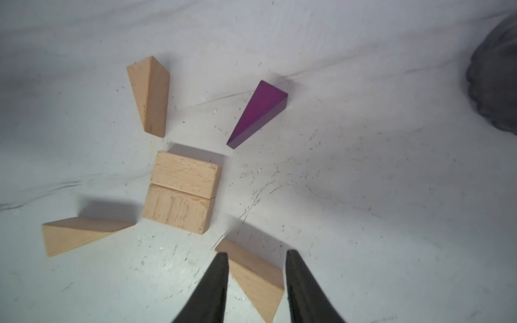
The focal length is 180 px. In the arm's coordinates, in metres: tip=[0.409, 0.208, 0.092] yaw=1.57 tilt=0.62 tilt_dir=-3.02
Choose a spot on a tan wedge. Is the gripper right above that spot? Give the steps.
Tan wedge: pixel (257, 277)
Going straight down, the gripper lands at: (263, 229)
Offset right in the image ~ -0.003 m
Offset up in the image ~ -0.027 m
Image right, in the arm's axes = (cos(yaw), sin(yaw)) = (cos(1.57), sin(1.57)) = (0.001, 1.000)
Image up, in the arm's axes = (-sin(yaw), cos(yaw)) = (-1.000, 0.001)
Move = offset right * image right + offset up * image up = -0.003 * (0.001, 1.000) + (-0.027) * (-1.000, 0.001) = (0.027, -0.003) m
Goal = tip + move = (0.409, 0.208) + (0.027, -0.003) = (0.436, 0.205) m
Length of the move = sqrt(0.027**2 + (-0.003)**2) = 0.027 m
Lined up (within 0.02 m)? 0.027 >= 0.02, so no
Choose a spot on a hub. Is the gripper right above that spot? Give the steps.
Hub: pixel (181, 189)
Going straight down, the gripper lands at: (263, 229)
Offset right in the image ~ -0.075 m
Offset up in the image ~ 0.034 m
Image right, in the arm's axes = (cos(yaw), sin(yaw)) = (cos(1.57), sin(1.57)) = (0.001, 1.000)
Image up, in the arm's axes = (-sin(yaw), cos(yaw)) = (-1.000, 0.001)
Move = offset right * image right + offset up * image up = -0.075 * (0.001, 1.000) + 0.034 * (-1.000, 0.001) = (-0.034, -0.075) m
Goal = tip + move = (0.409, 0.208) + (-0.034, -0.075) = (0.375, 0.133) m
Length of the move = sqrt((-0.034)**2 + (-0.075)**2) = 0.082 m
Lined up (within 0.02 m)? 0.082 >= 0.02, so no
